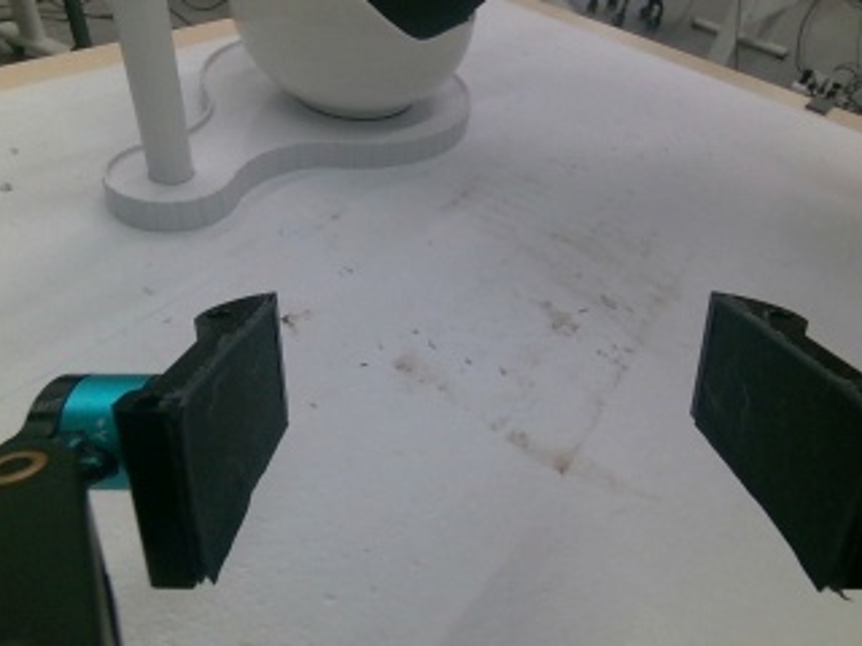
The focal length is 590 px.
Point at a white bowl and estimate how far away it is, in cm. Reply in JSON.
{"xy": [327, 47], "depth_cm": 28.8}
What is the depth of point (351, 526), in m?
0.173
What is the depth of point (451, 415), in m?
0.210
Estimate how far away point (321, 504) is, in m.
0.177
